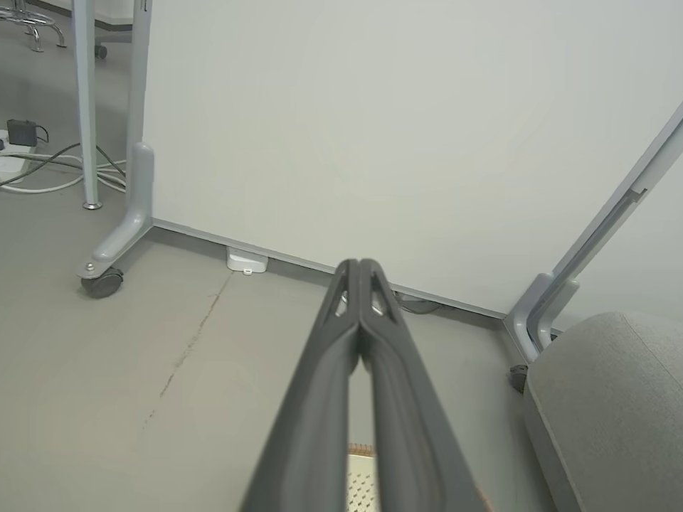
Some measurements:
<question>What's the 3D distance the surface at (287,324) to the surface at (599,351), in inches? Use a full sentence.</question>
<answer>The distance from the surface at (287,324) to the surface at (599,351) is 23.4 inches.</answer>
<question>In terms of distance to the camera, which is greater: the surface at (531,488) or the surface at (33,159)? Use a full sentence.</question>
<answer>In terms of distance to the camera, between the surface at (531,488) and the surface at (33,159) the larger belongs to the surface at (33,159).</answer>
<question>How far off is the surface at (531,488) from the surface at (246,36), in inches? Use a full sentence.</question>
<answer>The surface at (246,36) and the surface at (531,488) sit about 38.1 inches from each other.</answer>
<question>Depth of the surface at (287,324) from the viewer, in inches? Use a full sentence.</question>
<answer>Seen from the camera, the surface at (287,324) lies at a depth of 30.7 inches.</answer>
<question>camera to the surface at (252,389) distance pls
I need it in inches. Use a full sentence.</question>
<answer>Seen from the camera, the surface at (252,389) lies at a depth of 25.0 inches.</answer>
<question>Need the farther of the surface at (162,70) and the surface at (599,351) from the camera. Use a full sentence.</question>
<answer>Of the surface at (162,70) and the surface at (599,351), the one farther from the camera is the surface at (162,70).</answer>
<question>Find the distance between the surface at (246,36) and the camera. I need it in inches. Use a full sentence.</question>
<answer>By my estimate, the surface at (246,36) is 23.4 inches from the camera.</answer>
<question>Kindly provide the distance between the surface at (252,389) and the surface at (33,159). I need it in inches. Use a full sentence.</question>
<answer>The straight-line distance between the surface at (252,389) and the surface at (33,159) is 34.5 inches.</answer>
